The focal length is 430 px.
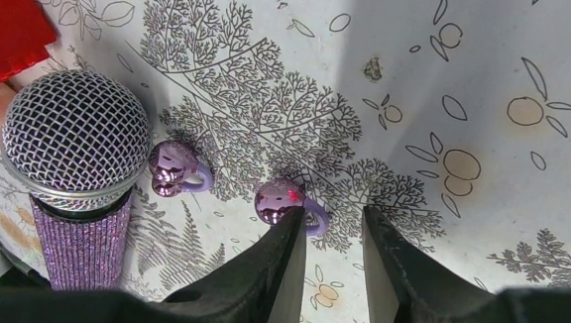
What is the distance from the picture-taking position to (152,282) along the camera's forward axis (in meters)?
0.292

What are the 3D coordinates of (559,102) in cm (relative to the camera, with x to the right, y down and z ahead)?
(6.5, -1.4, 9.4)

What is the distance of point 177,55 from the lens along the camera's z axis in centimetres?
15.9

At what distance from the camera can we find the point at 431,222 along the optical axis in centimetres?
13.5

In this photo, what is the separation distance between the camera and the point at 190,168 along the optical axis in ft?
0.588

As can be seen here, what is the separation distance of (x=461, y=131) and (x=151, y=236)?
194 mm

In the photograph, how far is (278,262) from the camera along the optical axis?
3.72 inches

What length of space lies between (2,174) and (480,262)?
33.1cm

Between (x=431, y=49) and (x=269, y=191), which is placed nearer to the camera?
(x=431, y=49)

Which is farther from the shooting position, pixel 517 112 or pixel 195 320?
pixel 517 112

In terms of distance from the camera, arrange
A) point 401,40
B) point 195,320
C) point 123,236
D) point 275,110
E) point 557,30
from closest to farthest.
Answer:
1. point 195,320
2. point 557,30
3. point 401,40
4. point 275,110
5. point 123,236

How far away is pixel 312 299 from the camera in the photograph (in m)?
0.200

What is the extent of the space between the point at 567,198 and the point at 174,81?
5.42 inches

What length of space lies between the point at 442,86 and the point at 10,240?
0.434 meters

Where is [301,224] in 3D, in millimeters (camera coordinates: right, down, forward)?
(5, 19, 131)

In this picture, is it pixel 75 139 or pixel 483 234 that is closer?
pixel 483 234

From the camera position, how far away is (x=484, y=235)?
12.7 cm

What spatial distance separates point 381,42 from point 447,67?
0.74 inches

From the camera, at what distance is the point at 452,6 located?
9.7cm

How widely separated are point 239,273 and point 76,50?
0.148 m

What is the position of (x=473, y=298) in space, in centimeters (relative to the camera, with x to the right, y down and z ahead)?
(3.1, 2.3, 6.7)

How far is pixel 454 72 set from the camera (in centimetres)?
10.5

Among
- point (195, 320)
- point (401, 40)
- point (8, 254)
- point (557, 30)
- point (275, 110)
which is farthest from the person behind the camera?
point (8, 254)
